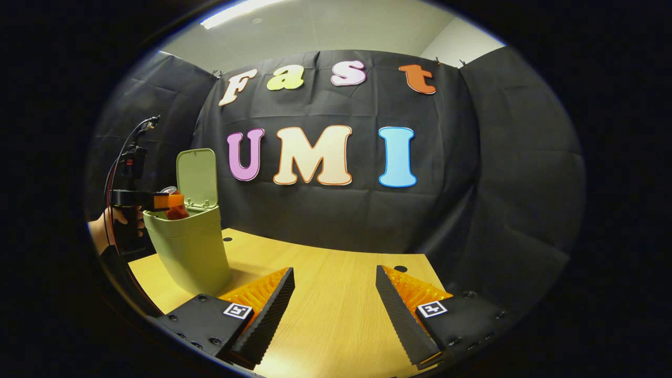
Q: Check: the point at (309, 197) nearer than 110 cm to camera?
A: Yes
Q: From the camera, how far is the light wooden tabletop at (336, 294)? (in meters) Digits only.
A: 0.437
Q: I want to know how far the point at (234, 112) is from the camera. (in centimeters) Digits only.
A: 80.8
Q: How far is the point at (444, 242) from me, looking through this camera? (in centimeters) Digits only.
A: 69.1
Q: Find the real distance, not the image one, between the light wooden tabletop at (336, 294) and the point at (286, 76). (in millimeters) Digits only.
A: 1260
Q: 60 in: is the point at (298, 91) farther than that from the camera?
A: No
